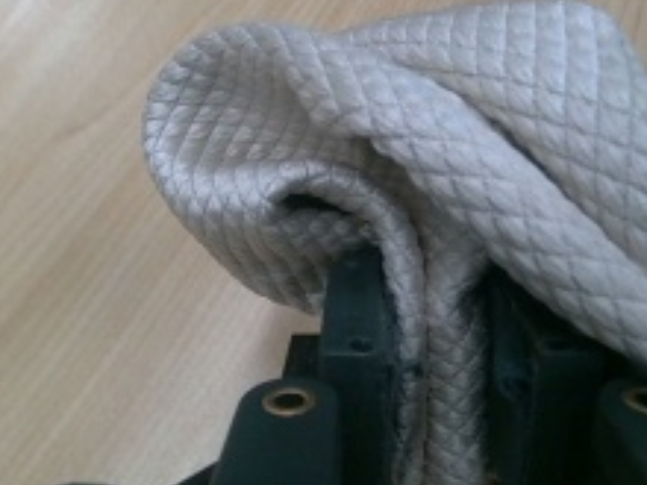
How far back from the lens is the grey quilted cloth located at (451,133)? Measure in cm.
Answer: About 8 cm.
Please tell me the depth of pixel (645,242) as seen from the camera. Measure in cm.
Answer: 8 cm from the camera.
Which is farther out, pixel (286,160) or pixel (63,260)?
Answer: I'd go with pixel (63,260).
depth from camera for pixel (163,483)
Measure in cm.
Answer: About 15 cm.
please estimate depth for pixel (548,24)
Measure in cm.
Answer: Maybe 8 cm.
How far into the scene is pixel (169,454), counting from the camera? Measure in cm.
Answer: Roughly 15 cm.
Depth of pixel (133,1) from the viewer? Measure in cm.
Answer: About 21 cm from the camera.
